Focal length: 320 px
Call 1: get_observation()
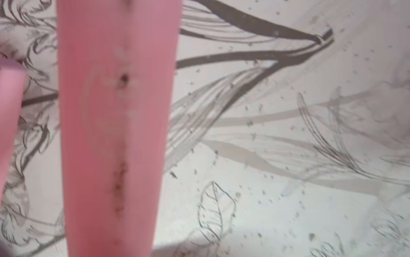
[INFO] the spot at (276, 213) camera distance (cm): 27.0
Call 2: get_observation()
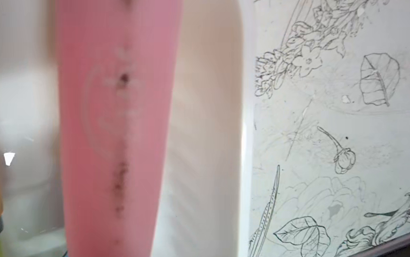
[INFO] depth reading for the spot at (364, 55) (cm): 25.3
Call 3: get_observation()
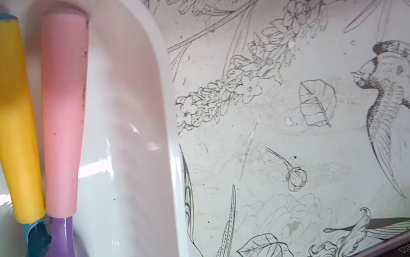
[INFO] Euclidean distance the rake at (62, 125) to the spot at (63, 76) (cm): 2.3
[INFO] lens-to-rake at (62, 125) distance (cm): 14.3
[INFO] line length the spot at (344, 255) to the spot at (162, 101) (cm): 28.7
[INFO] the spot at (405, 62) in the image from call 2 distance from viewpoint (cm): 27.6
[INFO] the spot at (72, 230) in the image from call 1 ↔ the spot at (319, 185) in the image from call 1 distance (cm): 24.1
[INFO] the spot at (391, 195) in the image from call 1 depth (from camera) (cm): 30.5
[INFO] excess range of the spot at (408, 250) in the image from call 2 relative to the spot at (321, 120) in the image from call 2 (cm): 11.2
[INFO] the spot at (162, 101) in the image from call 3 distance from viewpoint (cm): 13.9
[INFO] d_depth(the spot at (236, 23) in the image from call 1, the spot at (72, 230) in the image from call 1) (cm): 16.4
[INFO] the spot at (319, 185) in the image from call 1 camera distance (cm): 27.9
